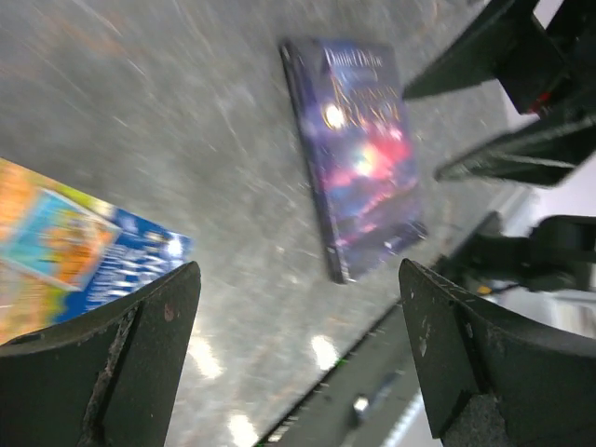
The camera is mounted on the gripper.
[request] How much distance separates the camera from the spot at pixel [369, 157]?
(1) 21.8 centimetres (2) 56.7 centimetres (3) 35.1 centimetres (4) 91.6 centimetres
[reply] 3
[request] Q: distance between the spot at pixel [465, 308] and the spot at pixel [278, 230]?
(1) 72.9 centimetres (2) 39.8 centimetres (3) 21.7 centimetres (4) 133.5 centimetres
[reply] 3
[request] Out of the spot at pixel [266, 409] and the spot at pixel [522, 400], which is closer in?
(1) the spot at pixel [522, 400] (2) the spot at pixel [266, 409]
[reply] 1
